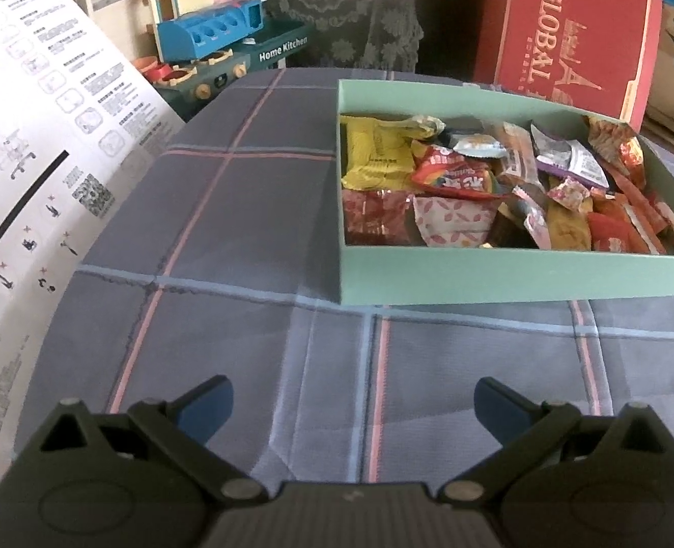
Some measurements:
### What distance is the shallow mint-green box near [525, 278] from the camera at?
Approx. 234 millimetres.

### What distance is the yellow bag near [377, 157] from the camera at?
Approx. 322 millimetres.

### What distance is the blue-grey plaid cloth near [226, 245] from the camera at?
Approx. 290 millimetres.

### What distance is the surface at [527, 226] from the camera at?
Approx. 251 millimetres.

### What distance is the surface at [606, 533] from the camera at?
Approx. 38 millimetres.

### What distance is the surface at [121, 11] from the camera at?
Approx. 573 millimetres.

